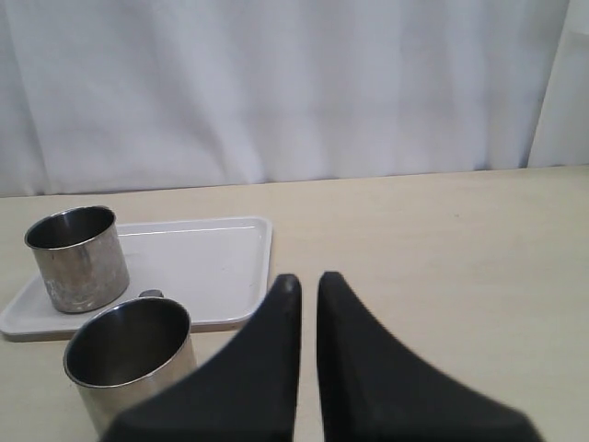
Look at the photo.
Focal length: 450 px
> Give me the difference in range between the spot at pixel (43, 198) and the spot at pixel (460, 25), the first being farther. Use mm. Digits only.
137
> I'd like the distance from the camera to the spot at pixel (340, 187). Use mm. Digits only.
712
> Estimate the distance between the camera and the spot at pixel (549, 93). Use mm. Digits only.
660
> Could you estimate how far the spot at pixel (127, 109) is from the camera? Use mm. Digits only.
680
